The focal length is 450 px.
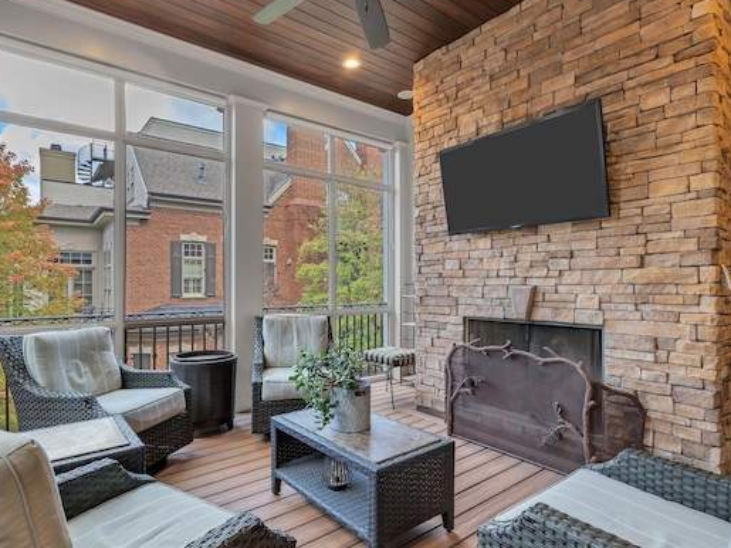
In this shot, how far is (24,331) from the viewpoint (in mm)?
3278

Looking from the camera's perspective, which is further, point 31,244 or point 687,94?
point 31,244

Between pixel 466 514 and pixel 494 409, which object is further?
pixel 494 409

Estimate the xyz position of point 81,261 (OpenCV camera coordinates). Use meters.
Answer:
(-2.30, -0.10, 3.50)

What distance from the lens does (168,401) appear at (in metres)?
2.87

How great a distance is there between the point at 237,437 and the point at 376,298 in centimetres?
267

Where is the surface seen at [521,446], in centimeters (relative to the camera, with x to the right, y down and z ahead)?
(109, 122, 320)

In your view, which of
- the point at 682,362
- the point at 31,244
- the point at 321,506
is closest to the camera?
the point at 321,506

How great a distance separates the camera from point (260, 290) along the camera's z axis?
4400 millimetres

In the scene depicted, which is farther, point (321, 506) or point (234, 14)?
point (234, 14)

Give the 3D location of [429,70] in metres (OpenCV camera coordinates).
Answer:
(0.58, -1.88, 4.21)

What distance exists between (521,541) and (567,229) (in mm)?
2345

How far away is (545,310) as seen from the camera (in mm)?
3304

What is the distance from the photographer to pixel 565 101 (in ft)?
10.6

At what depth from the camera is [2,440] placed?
86cm

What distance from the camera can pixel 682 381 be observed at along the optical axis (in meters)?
2.67

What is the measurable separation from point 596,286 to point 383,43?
2.12 meters

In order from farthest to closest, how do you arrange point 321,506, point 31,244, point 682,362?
point 31,244 → point 682,362 → point 321,506

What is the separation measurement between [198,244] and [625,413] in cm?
364

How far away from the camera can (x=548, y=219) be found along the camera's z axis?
326 centimetres

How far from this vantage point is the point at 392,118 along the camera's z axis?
563cm

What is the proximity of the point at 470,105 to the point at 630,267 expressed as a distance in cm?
184

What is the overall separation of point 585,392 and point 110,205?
386 centimetres
